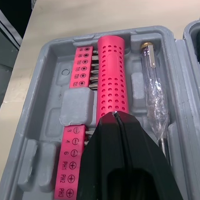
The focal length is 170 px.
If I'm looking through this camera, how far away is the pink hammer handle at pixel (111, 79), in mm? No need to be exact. 131 mm
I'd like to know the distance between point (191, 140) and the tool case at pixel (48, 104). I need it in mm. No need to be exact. 112 mm
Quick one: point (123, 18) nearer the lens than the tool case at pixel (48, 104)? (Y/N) N
